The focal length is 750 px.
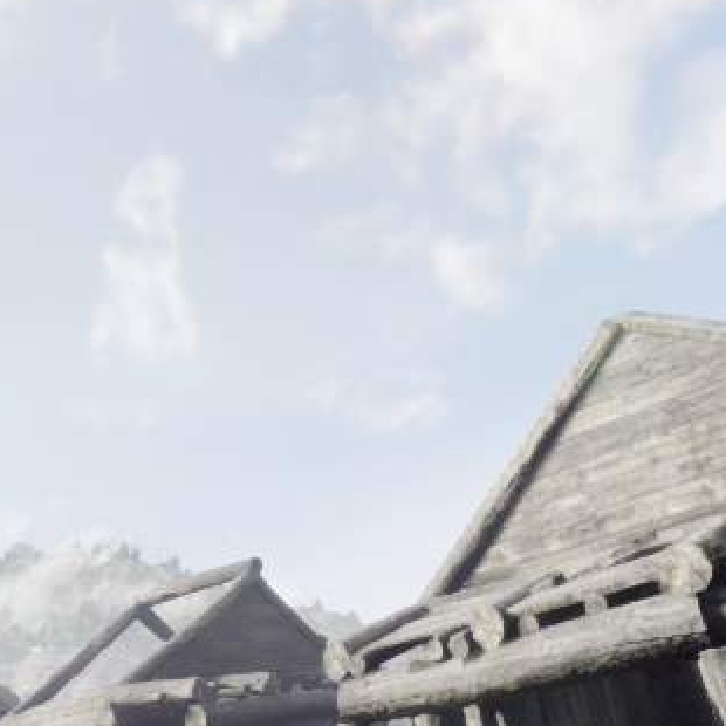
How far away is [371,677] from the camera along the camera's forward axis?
30.9ft

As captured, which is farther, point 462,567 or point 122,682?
point 122,682

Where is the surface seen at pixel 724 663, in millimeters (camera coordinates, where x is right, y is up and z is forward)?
(3127, -2663, 7108)

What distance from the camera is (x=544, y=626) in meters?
8.61

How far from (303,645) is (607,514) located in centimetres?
1228

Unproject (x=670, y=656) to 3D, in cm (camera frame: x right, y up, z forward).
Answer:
(281, -276, 747)

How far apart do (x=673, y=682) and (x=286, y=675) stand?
375 inches

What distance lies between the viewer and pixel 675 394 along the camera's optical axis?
34.4 ft

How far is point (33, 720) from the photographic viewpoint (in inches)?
627

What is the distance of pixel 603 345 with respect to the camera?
438 inches

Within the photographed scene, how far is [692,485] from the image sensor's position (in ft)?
33.2

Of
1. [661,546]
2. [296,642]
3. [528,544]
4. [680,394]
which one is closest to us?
[661,546]

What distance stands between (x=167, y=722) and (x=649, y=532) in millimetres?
11079

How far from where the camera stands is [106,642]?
20.4 m

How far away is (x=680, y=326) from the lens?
1055 centimetres

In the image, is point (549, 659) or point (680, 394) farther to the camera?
point (680, 394)

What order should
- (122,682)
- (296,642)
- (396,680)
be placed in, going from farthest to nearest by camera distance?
(296,642) > (122,682) > (396,680)

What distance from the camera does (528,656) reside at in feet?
27.1

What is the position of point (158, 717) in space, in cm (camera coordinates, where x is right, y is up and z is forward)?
(-431, -735, 1527)

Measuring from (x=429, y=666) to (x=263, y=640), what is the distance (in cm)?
1101

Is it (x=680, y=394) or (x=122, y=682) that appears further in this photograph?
(x=122, y=682)

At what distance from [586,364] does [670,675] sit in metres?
4.60

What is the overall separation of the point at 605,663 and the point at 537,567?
11.1ft
